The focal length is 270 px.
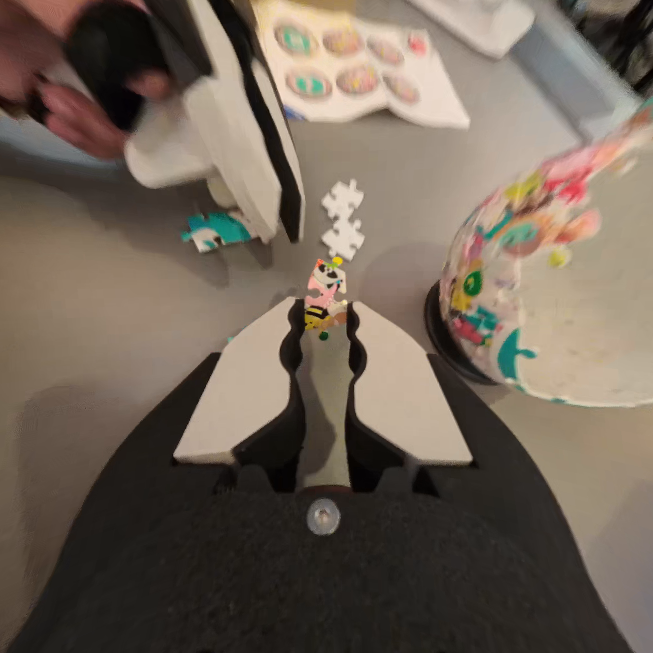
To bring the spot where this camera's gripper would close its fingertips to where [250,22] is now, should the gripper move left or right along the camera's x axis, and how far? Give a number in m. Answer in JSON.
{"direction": "left", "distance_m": 0.039}

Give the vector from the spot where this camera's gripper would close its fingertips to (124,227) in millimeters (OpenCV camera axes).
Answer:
(-132, -54, 36)

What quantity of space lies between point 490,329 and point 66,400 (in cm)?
21.6

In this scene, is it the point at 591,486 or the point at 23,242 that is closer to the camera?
the point at 23,242

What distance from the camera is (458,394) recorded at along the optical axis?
0.08m

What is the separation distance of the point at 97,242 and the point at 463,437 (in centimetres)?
22.2

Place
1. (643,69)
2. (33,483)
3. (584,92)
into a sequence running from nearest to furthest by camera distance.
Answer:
(33,483) < (584,92) < (643,69)

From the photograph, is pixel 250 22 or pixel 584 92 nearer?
pixel 250 22

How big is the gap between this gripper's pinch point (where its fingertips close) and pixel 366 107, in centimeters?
22.7

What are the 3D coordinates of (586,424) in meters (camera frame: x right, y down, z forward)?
(0.193, 0.073, 0.204)

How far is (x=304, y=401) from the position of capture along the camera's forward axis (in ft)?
0.55

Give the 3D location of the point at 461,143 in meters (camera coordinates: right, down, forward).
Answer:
(0.137, -0.187, 0.280)

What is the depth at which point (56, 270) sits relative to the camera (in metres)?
0.16

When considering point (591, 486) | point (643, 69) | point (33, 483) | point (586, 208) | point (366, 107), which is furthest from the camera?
point (643, 69)

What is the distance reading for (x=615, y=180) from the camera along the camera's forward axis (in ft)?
0.33

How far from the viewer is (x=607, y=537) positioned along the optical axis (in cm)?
17.9

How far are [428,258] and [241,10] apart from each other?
0.596 feet

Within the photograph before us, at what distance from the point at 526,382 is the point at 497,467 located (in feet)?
0.30

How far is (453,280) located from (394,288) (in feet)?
0.21

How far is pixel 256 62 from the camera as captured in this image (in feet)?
0.48

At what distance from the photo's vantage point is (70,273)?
163 mm

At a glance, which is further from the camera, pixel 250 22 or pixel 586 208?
pixel 250 22

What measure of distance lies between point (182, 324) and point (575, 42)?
671 mm

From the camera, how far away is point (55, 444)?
0.14 meters

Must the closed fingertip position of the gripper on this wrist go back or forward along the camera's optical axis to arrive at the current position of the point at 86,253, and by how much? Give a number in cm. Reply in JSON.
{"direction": "forward", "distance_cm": 2.6}

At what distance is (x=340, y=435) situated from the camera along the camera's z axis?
0.17 m

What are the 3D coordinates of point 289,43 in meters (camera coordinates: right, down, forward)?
(-0.036, -0.279, 0.270)
